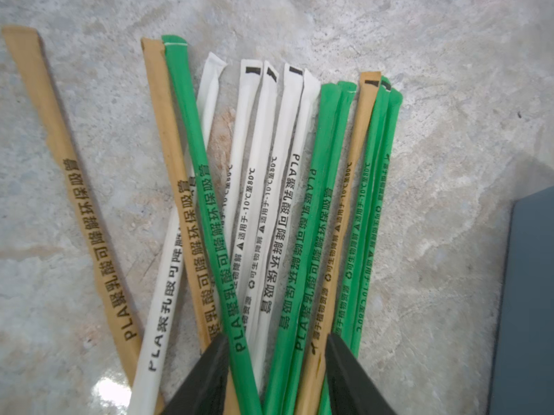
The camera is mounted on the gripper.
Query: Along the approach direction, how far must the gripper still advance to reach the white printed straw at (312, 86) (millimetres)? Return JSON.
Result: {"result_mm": 122}
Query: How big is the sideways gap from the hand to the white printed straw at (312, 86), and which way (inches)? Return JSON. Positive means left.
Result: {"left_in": -0.9}
